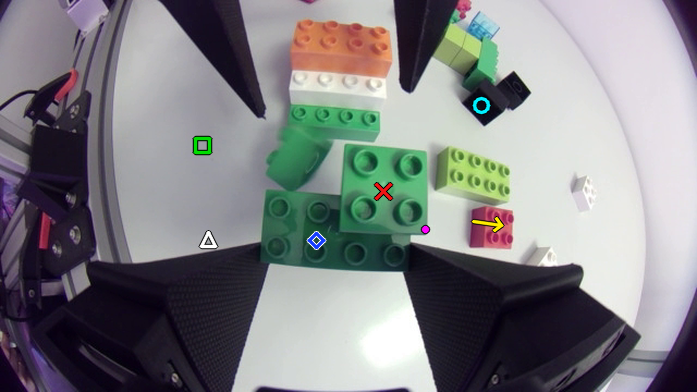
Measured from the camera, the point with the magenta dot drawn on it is nine centimetres away.
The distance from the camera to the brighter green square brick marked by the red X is nine centimetres.
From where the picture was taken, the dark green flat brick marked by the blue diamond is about eleven centimetres away.
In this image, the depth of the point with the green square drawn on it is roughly seventeen centimetres.
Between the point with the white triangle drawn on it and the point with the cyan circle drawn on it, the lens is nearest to the point with the white triangle drawn on it.
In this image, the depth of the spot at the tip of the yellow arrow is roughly sixteen centimetres.
